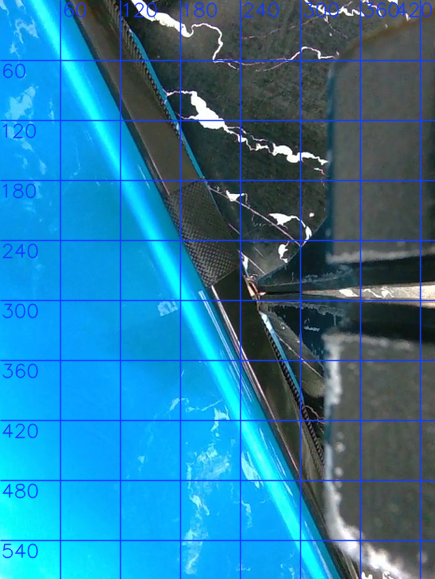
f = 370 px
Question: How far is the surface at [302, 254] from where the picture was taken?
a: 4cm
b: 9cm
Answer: b

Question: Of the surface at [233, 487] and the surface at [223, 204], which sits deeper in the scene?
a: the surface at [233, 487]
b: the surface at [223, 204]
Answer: b

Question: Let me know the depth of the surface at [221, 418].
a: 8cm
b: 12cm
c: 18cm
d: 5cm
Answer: b

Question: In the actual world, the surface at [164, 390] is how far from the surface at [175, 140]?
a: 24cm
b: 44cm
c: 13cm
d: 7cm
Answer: d

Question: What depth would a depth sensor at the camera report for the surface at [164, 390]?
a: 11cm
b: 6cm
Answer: a

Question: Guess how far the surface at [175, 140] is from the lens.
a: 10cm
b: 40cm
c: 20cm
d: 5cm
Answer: a

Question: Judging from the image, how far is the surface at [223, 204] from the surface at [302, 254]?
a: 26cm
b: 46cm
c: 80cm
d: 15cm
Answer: d

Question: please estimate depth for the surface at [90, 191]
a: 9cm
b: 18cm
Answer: a

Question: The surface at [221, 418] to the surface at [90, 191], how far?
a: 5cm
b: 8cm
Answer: b

